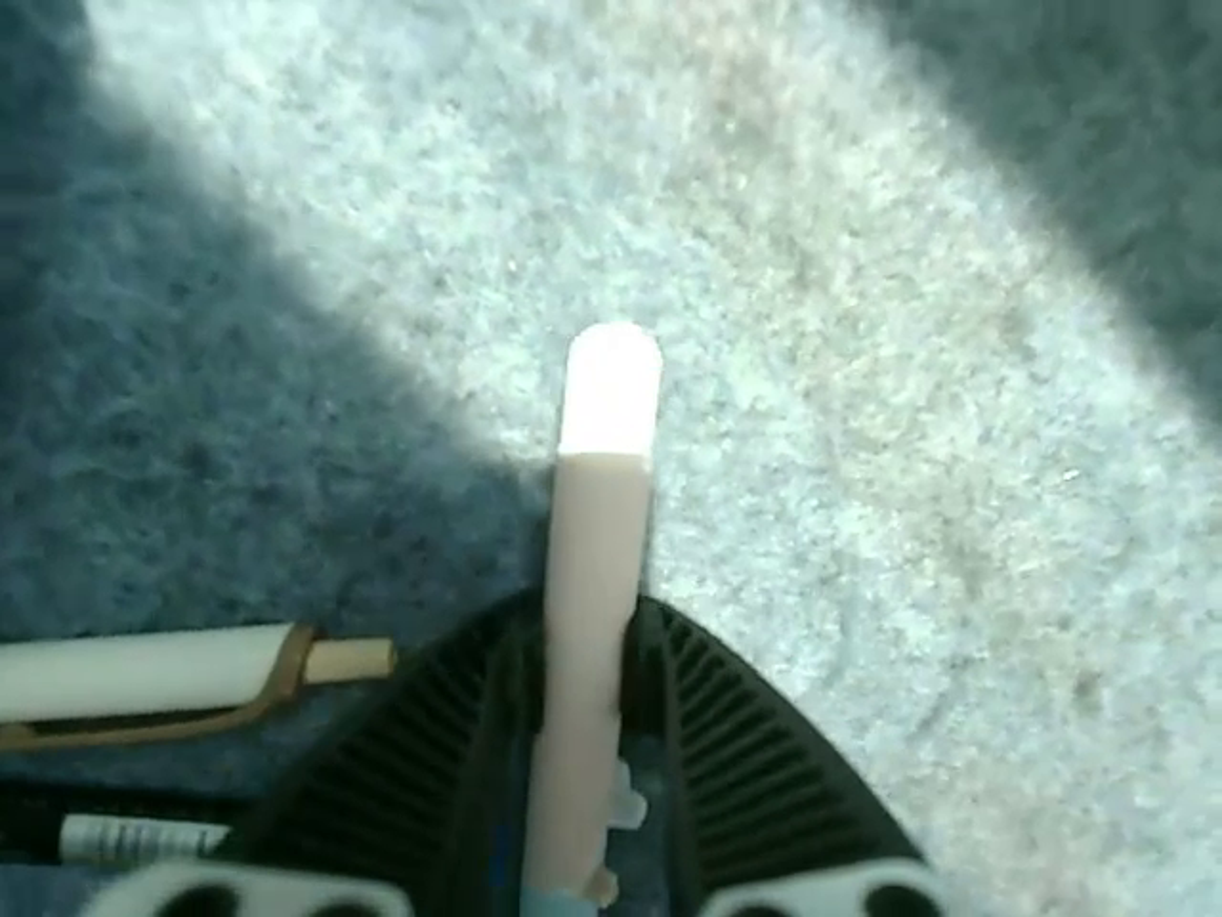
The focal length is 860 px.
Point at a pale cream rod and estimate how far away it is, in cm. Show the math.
Pixel: (608, 440)
Endpoints: (544, 616), (626, 624)
Apparent size = √((626 - 544)² + (624 - 616)²) = 82 px
True size ≈ 1.1 cm
Depth = focal length · true size / apparent size = 860 · 1.1 / 82 = 11.5 cm
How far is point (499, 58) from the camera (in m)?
0.097
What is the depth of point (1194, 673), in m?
0.124
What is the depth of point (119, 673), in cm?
11.1
